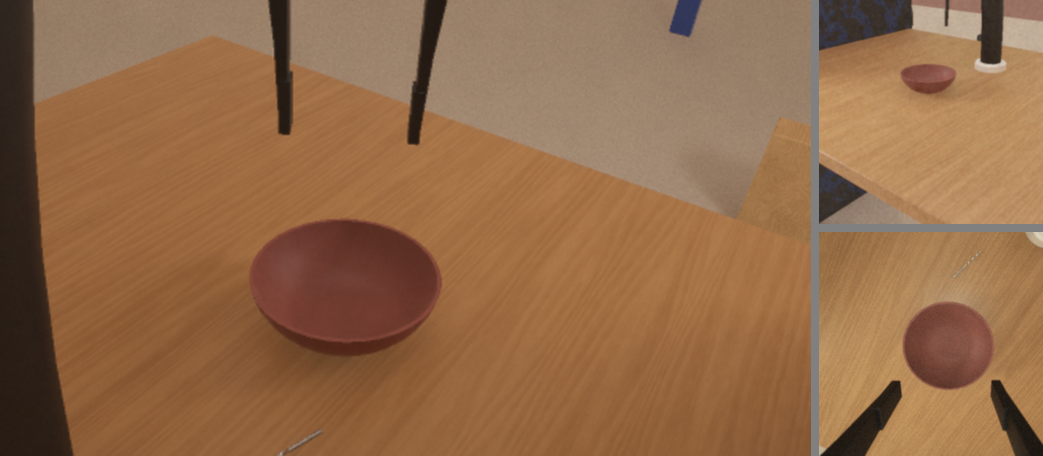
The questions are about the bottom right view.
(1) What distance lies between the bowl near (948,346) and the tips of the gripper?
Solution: The separation between the fingertips and the bowl near (948,346) measures 155 millimeters.
